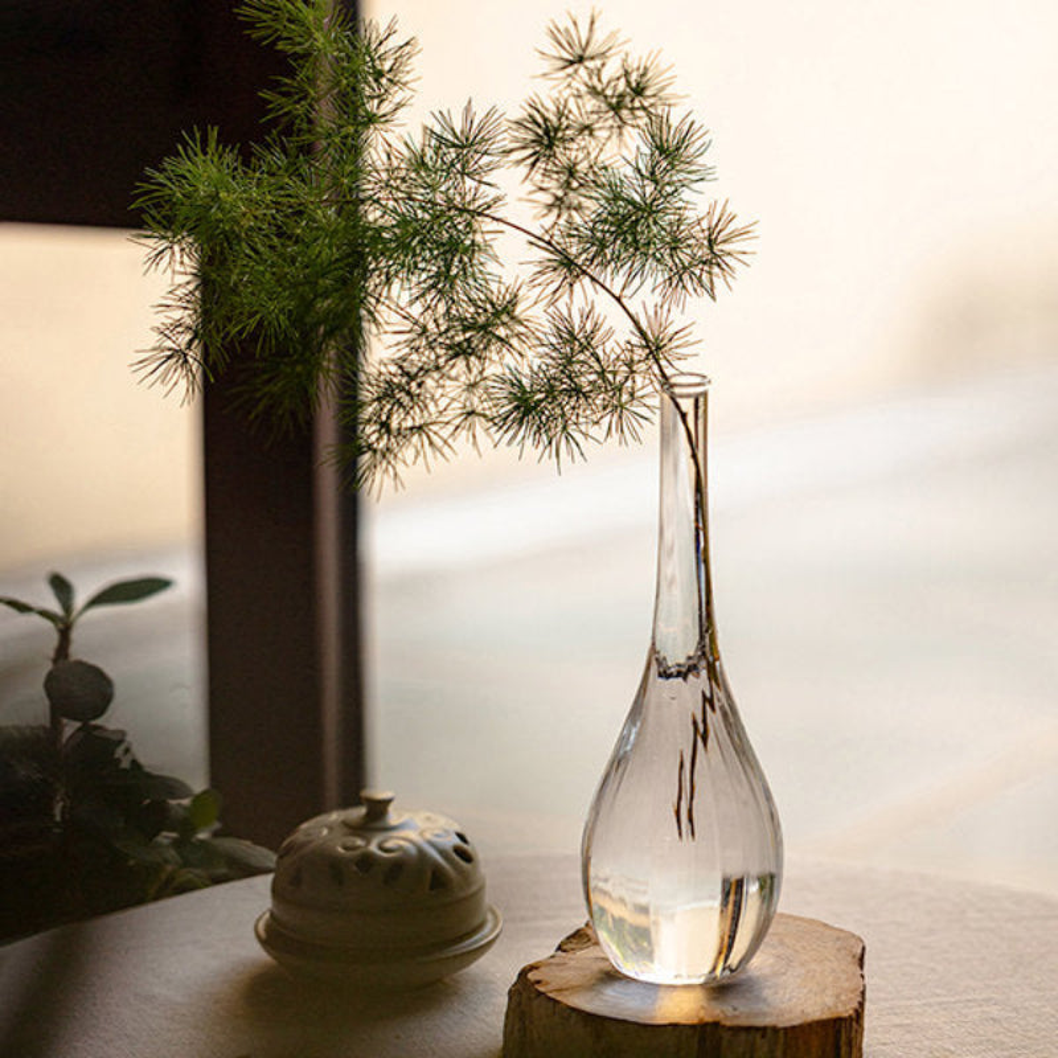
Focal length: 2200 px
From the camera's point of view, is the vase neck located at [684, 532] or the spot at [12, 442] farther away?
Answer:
the spot at [12, 442]
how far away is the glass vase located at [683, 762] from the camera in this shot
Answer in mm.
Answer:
832 mm
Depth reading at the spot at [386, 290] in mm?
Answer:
910 mm
